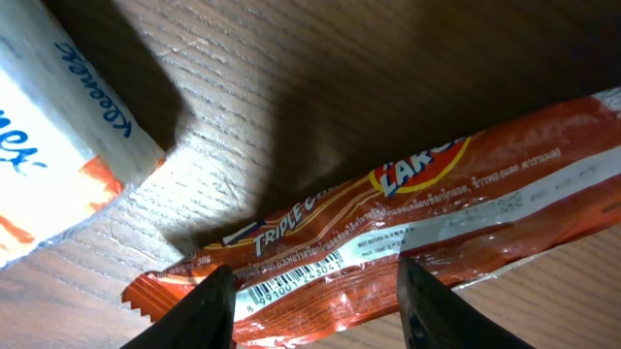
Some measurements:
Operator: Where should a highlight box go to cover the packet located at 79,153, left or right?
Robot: left
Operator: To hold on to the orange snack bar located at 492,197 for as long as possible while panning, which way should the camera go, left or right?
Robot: right
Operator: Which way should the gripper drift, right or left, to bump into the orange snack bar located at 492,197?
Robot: right
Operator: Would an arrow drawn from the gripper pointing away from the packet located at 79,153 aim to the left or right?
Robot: right
